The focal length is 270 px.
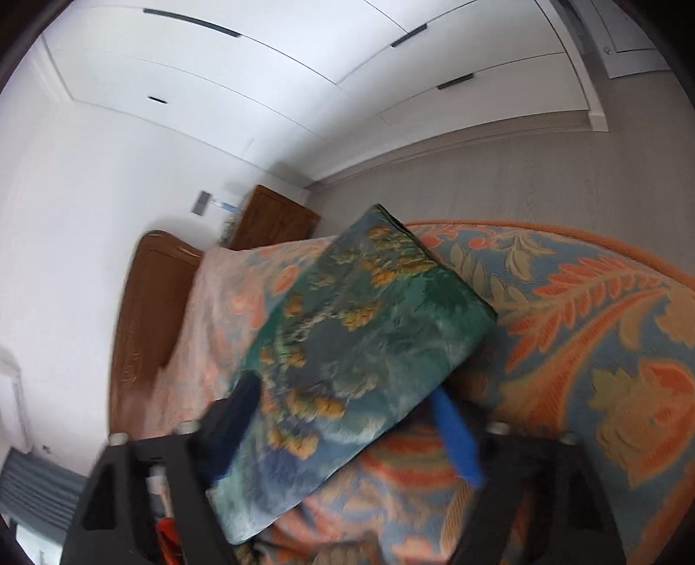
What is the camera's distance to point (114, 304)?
1.34 meters

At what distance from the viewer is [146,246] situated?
1338 mm

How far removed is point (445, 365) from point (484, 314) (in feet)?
0.08

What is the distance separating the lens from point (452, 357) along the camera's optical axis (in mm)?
82

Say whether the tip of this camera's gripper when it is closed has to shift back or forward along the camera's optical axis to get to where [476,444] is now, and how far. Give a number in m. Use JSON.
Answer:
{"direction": "back", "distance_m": 0.066}

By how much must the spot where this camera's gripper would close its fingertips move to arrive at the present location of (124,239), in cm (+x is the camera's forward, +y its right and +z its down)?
(114.9, -143.1, -42.1)

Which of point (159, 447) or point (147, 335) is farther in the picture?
point (147, 335)

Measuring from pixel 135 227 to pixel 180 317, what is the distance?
0.69 m

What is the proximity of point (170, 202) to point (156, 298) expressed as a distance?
0.64 m

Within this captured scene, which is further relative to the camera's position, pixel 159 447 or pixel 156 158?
pixel 156 158

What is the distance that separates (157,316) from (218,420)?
6.089ft

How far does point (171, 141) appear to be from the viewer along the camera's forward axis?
48.15 inches

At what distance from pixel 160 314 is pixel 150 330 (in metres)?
0.14

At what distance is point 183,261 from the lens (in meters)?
1.49

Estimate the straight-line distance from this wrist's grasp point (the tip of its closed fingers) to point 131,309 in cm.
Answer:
188.5

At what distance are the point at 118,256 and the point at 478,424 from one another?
1.98 metres

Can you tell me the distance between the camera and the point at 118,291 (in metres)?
1.34

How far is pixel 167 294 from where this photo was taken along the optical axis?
4.905 ft

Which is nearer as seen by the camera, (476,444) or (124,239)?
(476,444)

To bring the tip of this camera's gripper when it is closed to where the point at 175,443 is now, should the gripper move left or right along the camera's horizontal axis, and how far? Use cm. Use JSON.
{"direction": "left", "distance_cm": 5.1}

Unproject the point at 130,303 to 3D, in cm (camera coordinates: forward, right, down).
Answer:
(136.5, -141.5, 3.4)

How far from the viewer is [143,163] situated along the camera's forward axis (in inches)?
46.46

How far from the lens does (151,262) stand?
54.59 inches

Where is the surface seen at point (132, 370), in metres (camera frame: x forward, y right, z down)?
(1.422, -1.511, 0.515)

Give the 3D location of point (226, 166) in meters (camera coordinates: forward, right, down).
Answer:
(1.502, -0.773, -0.877)
